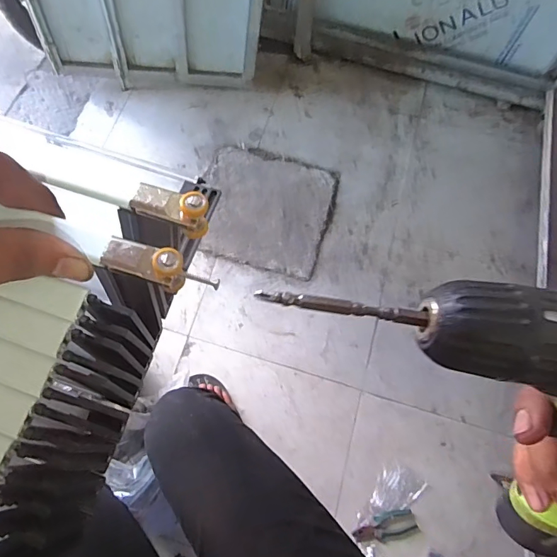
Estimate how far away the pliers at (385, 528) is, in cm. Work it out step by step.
Edges: (352, 536), (415, 519)
True span across the line of sight ≈ 15.8 cm
Apparent span = √((415 − 352)² + (536 − 519)²) = 65 px
Focal length ≈ 440 px
Distance from the camera = focal length × true span ÷ apparent span = 440 × 15.8 ÷ 65 = 107.0 cm
